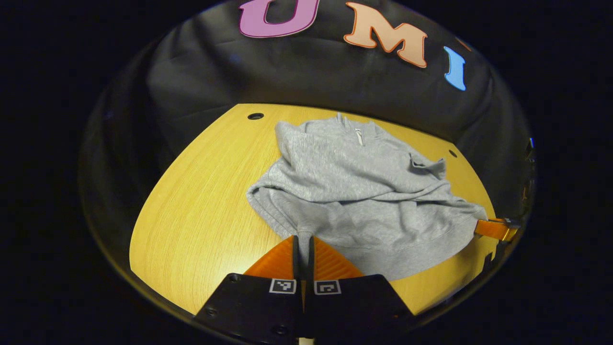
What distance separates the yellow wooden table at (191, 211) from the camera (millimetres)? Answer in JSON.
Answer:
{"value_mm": 200}
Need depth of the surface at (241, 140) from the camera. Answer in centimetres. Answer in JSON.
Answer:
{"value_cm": 34.6}
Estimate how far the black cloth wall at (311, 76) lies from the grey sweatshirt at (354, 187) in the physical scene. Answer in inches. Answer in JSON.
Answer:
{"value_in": 17.3}
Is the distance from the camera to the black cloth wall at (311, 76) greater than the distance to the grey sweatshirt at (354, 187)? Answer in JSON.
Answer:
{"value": true}
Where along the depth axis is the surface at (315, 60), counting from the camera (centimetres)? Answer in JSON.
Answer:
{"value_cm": 36.3}
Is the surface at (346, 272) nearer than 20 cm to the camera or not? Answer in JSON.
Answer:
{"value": true}
